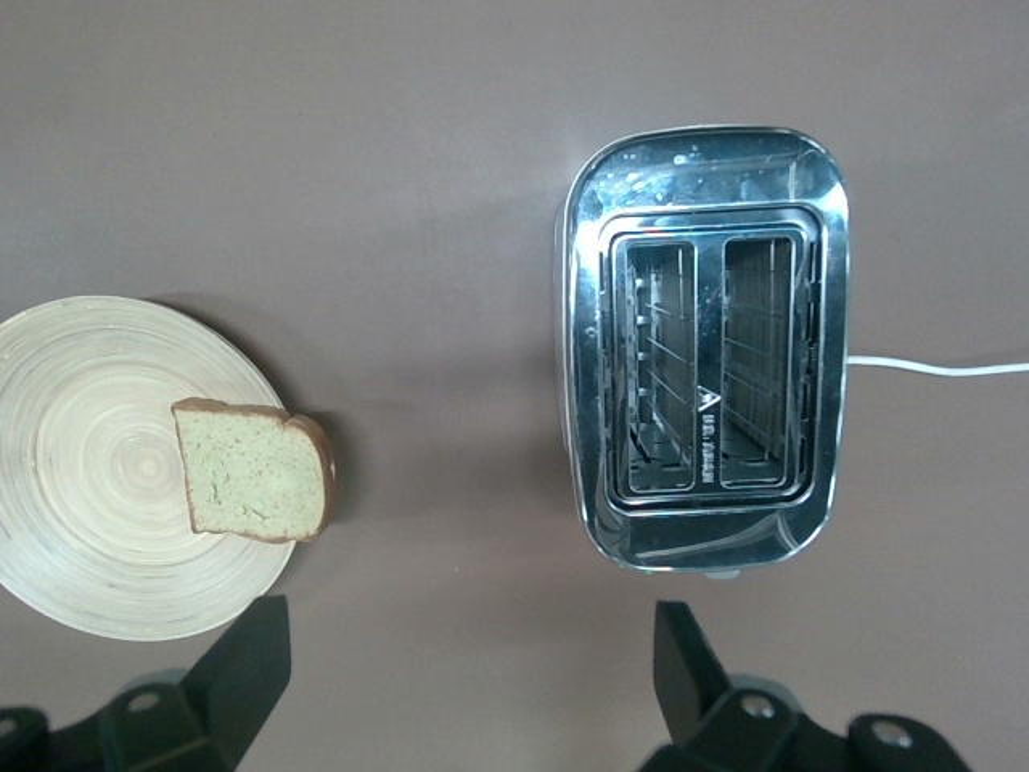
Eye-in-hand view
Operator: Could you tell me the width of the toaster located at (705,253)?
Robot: 15.7 cm
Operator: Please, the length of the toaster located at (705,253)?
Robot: 24.8 cm
